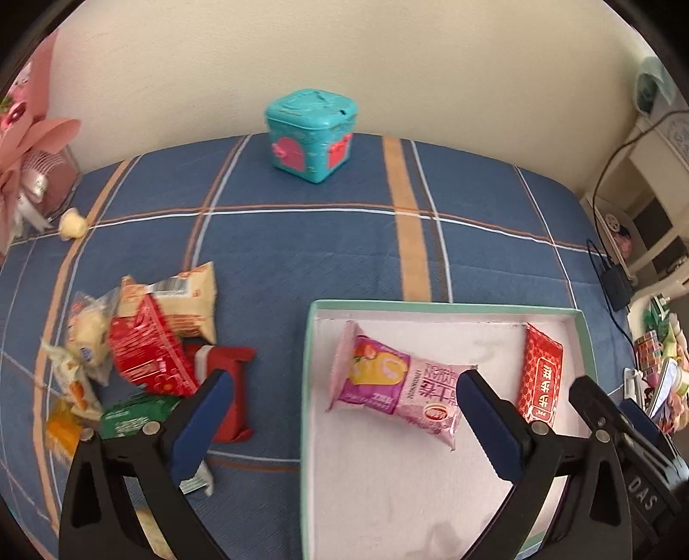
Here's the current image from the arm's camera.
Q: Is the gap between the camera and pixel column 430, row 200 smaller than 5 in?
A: nope
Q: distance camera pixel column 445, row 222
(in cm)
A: 25.9 cm
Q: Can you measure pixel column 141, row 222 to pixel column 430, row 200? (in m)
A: 0.336 m
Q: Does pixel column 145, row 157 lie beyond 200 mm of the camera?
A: yep
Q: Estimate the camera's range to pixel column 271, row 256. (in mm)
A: 225 mm
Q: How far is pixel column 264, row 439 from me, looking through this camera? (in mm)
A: 167 mm
